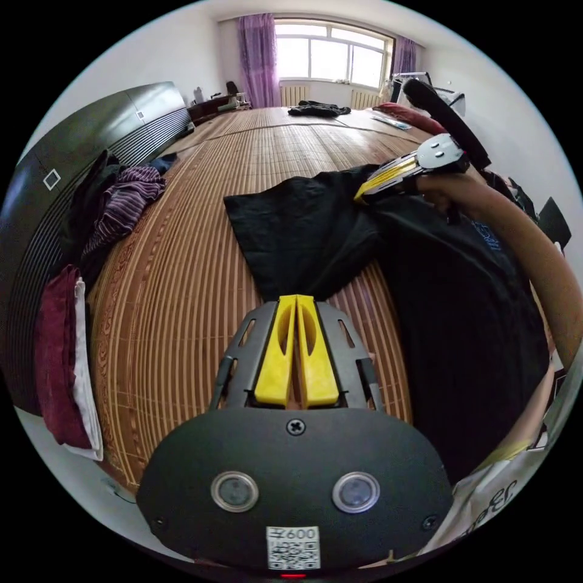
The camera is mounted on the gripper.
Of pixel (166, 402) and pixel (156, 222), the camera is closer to pixel (166, 402).
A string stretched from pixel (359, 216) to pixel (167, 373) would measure 0.358 metres.
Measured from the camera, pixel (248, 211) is 0.265 metres away.
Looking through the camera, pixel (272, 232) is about 0.247 metres away.
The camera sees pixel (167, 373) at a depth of 0.166 metres.
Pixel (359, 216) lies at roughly 0.249 metres from the camera.
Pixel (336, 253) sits 0.224 metres from the camera.
